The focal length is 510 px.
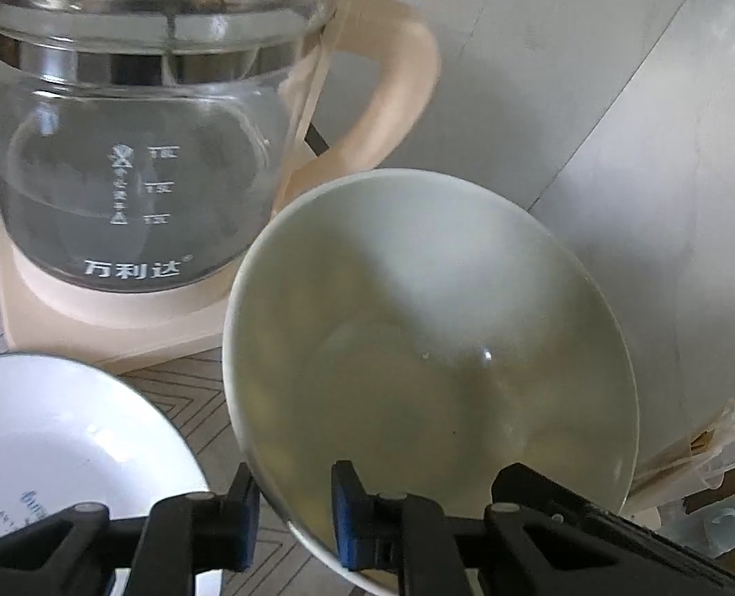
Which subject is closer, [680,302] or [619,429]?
[619,429]

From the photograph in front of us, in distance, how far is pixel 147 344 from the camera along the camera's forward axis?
0.23m

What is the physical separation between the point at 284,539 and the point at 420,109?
22.2 centimetres

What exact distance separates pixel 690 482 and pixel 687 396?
255mm

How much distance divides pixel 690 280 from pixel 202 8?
2.609ft

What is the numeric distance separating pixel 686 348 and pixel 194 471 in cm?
79.1

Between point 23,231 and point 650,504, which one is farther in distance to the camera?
point 650,504

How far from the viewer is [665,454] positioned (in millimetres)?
562

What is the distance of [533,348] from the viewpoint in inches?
7.88

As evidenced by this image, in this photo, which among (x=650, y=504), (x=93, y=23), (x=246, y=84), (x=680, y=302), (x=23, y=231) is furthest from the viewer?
(x=680, y=302)

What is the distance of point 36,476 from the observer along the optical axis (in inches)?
7.45

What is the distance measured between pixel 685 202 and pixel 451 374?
2.215 ft

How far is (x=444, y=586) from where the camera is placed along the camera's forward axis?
66 millimetres

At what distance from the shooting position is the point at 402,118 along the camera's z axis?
0.825 feet

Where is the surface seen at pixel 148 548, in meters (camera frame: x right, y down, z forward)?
(-0.035, 0.040, 0.070)

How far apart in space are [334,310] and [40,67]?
0.14 metres

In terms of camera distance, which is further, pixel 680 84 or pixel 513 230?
pixel 680 84

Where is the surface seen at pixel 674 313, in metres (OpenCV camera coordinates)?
(0.501, 0.011, 0.727)

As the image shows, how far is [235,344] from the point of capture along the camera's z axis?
0.436 feet

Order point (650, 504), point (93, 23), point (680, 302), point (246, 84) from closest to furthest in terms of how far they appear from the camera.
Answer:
1. point (93, 23)
2. point (246, 84)
3. point (650, 504)
4. point (680, 302)

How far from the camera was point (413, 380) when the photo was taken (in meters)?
0.21

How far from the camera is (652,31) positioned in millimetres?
601

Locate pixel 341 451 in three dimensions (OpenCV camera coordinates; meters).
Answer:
(-0.009, 0.056, 0.182)
